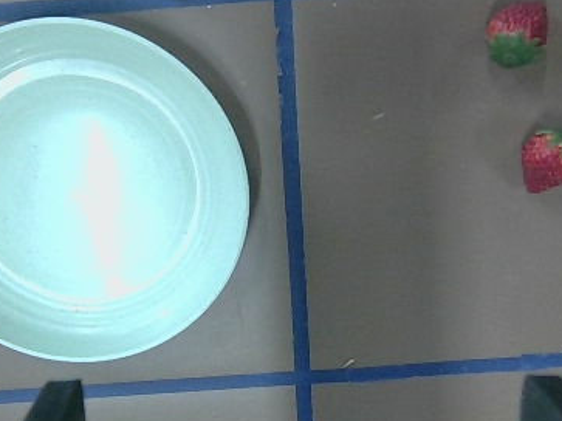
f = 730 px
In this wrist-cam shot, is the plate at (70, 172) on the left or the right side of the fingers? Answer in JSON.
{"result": "left"}
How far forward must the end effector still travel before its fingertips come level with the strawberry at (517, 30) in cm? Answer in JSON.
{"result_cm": 23.9}
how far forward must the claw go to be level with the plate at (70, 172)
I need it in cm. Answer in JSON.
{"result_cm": 26.3}
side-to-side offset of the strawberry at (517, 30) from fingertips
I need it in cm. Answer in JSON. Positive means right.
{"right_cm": 12.1}
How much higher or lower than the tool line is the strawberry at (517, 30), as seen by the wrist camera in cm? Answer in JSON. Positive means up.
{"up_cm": 8.8}
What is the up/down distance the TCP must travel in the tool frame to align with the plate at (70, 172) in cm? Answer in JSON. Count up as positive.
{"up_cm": 1.0}
